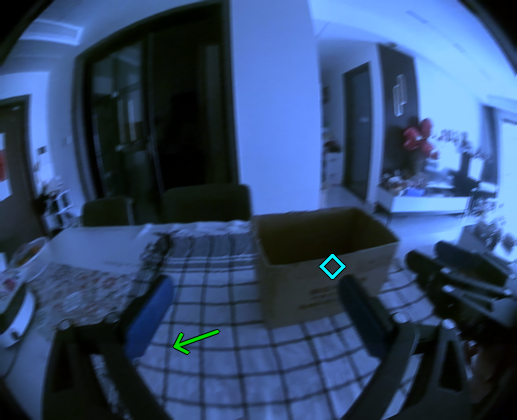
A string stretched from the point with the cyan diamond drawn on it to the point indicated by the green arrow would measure 28.8 cm.
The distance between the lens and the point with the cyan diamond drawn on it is 25.1 cm.
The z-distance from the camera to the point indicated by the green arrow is 27.0 cm.
